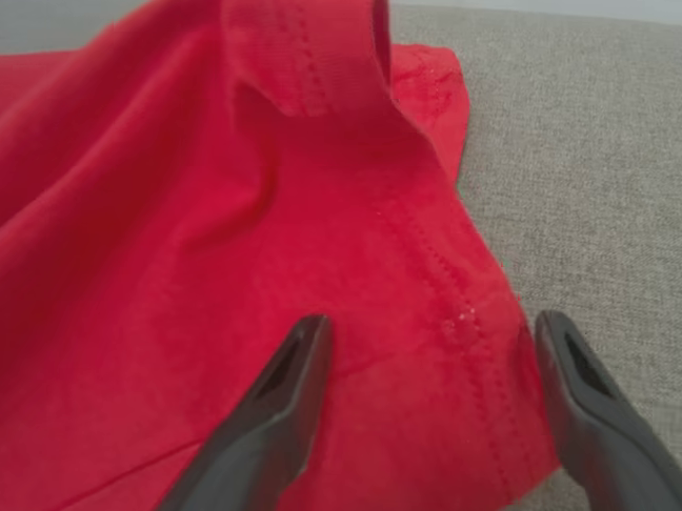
Prompt: Which sits further from the lens, the spot at (278, 414) or the spot at (284, 196)?
Response: The spot at (284, 196).

Prompt: dist the spot at (306, 335) to the spot at (244, 243)? Roughly is fine.
Response: 34 millimeters.

Prompt: Distance from camera: which is greater, the spot at (178, 83) or the spot at (585, 155)?
Response: The spot at (585, 155).

Prompt: Depth of the spot at (306, 335) from the viewer? Roughly is fine.
Response: 101 millimeters.

